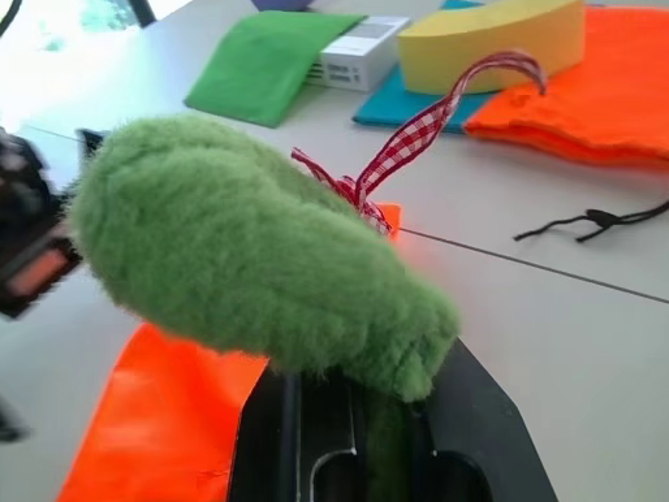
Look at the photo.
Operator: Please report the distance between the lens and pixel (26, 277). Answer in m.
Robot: About 0.180 meters.
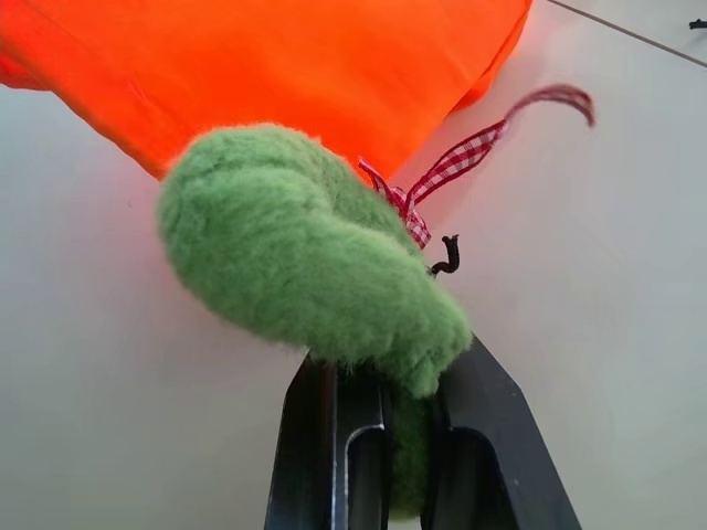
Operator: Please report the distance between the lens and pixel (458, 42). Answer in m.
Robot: About 0.156 meters.
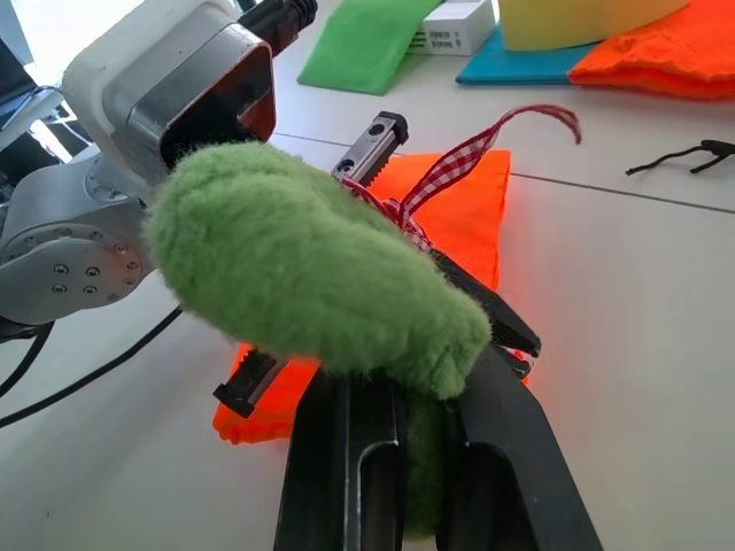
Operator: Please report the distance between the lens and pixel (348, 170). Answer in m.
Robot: About 0.153 meters.
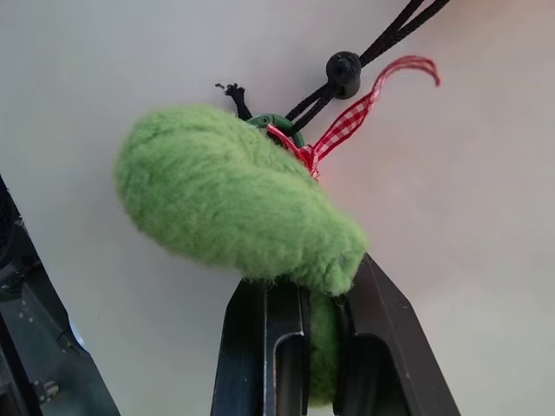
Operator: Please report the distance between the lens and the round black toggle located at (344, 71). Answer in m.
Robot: About 0.092 meters.
